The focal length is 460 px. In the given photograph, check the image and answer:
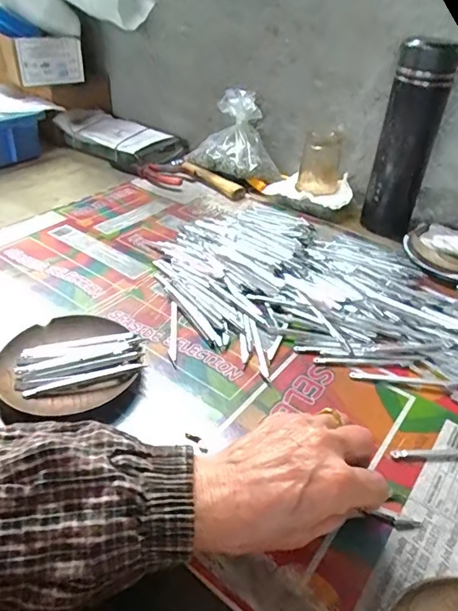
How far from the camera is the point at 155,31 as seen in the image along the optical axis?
743mm

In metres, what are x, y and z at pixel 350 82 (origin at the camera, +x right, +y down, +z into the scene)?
(0.158, -0.291, 0.607)

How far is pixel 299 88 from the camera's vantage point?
2.186 ft

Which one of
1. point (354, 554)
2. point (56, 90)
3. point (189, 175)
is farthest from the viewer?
point (56, 90)

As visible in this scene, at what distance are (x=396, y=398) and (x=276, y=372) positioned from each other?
0.338ft

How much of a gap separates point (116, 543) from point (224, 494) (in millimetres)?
59

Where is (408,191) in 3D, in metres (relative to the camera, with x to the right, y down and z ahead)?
(0.235, -0.148, 0.607)

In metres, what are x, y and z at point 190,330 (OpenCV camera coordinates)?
(-0.037, 0.024, 0.447)

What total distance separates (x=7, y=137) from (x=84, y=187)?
0.451 feet

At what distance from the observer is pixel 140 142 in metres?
0.76

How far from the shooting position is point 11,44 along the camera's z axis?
2.210 ft

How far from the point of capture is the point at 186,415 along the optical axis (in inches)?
14.24

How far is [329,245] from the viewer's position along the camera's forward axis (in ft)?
1.81

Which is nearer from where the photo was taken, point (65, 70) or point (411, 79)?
point (411, 79)

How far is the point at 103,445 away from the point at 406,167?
508 millimetres

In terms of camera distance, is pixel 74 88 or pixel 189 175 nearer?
pixel 189 175

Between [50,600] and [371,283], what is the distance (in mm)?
383

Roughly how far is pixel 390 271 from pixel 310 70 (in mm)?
333

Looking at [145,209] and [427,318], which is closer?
[427,318]

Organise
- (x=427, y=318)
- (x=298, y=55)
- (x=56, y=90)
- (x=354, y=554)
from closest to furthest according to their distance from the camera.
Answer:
(x=354, y=554), (x=427, y=318), (x=298, y=55), (x=56, y=90)

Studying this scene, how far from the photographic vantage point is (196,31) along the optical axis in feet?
2.52

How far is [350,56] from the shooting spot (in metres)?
0.59

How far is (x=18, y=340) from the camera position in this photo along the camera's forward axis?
40.1 cm
